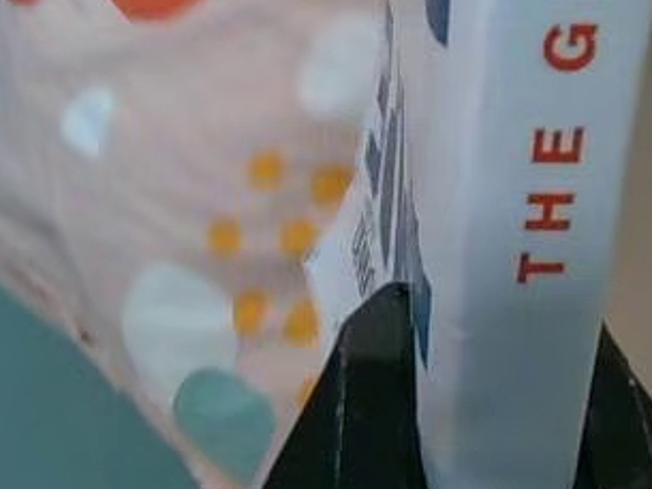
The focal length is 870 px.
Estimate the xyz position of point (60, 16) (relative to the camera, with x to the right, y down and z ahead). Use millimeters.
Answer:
(-91, -79, 300)

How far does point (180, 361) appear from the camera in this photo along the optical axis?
0.300m

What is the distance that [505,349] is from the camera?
0.063 metres

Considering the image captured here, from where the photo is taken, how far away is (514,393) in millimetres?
64

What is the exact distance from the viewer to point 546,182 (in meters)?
0.060

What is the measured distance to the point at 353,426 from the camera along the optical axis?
7.3 cm

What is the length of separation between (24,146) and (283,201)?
0.098 metres

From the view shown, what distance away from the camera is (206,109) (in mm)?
281

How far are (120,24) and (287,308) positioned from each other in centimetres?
11.0

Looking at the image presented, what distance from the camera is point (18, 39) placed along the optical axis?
310mm

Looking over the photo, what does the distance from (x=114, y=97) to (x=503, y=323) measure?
9.80 inches

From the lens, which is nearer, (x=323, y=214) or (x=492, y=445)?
(x=492, y=445)

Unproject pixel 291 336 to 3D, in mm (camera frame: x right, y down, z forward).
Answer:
(-11, 31, 294)

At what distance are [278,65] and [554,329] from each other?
224 millimetres

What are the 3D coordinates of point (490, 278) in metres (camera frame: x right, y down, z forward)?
(0.012, 0.002, 0.061)

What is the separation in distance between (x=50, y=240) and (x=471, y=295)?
0.910 ft

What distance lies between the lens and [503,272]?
0.200 ft

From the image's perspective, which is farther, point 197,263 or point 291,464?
point 197,263

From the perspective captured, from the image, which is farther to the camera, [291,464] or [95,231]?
[95,231]

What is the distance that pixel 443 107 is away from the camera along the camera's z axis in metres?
0.061
